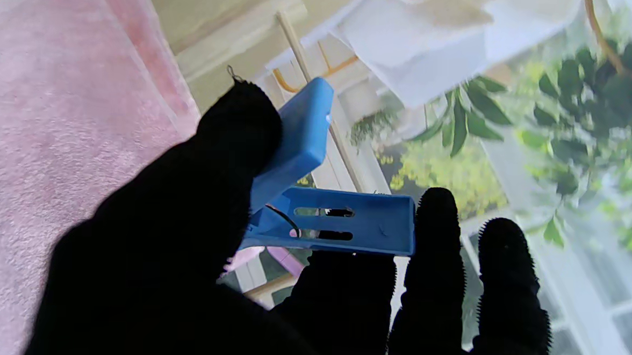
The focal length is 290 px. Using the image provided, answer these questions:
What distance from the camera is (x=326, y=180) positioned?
0.603 meters

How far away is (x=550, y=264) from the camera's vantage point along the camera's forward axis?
45.6 cm

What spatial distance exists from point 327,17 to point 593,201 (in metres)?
0.520

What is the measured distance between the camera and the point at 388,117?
0.535 metres

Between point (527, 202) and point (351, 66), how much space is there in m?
0.381

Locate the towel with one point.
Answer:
(52, 118)

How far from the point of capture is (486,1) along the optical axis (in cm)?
43.7

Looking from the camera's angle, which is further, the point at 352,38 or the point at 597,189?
the point at 352,38

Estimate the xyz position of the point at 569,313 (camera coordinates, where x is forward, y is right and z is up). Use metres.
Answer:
(0.445, 0.395, -0.213)

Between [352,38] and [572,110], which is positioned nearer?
[572,110]

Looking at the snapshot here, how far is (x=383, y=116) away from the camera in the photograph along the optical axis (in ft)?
1.764

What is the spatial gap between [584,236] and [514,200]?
0.109m

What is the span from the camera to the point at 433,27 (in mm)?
477

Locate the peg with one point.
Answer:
(325, 215)

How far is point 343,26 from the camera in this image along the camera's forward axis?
0.540 meters

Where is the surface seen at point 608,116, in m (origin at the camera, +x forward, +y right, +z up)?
(0.405, 0.421, 0.087)

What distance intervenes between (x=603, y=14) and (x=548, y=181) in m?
0.241

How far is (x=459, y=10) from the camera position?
45.5 cm
